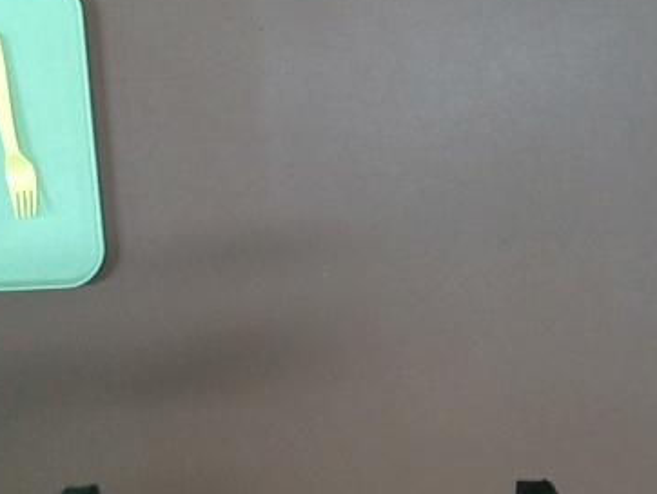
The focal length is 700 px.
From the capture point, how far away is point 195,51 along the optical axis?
593mm

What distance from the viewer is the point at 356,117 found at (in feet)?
1.956

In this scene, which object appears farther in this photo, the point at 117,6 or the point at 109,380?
the point at 109,380

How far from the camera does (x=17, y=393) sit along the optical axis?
0.646 meters

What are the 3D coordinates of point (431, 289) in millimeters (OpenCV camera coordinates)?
(91, 37, 616)

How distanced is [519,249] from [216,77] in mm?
300

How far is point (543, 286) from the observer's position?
2.007ft

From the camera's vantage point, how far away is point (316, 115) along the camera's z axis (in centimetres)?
59.7

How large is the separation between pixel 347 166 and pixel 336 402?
21.2 centimetres

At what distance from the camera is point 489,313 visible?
0.617m

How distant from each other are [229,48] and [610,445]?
0.489 metres

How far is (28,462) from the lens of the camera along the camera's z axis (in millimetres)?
656

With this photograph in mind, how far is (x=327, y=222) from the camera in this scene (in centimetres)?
61.1

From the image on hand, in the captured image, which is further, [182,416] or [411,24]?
[182,416]

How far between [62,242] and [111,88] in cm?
14.1

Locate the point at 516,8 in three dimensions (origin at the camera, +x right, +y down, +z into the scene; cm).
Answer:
(15.7, -19.9, 57.7)

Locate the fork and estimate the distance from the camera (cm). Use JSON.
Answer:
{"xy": [9, 124], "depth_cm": 60.5}

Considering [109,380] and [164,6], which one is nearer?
[164,6]
